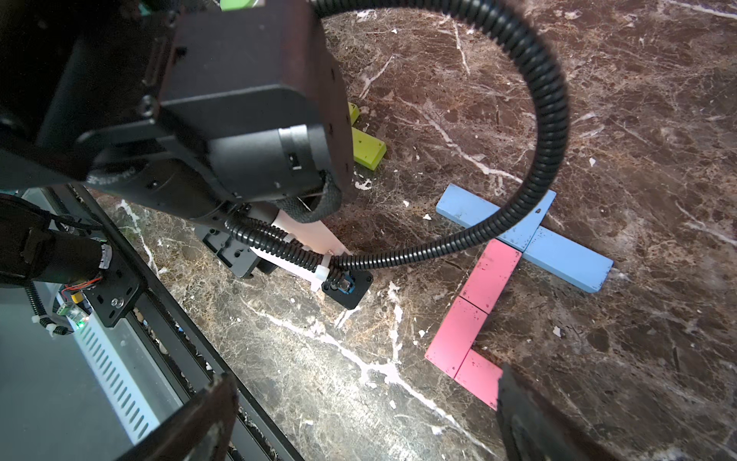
<question>If the photo is revealed on screen with a downward wipe, which of the pink block seen at (495,266) or the red block seen at (480,375) shows up first?
A. the pink block
B. the red block</question>
<answer>A</answer>
<question>To shift a zoomed-in viewing window from the pink block seen at (495,266) over to the lime green block seen at (369,148), would the window move left or right?
A. right
B. left</question>
<answer>B</answer>
<question>The arm nudges the lime green block seen at (369,148) directly toward the pink block seen at (495,266). In which image direction does the lime green block seen at (369,148) move, left or right?
A. left
B. right</question>
<answer>B</answer>
<question>To slip past the red block seen at (480,375) without contact, should the gripper travel along the left or right part of the frame?
A. left
B. right</question>
<answer>A</answer>
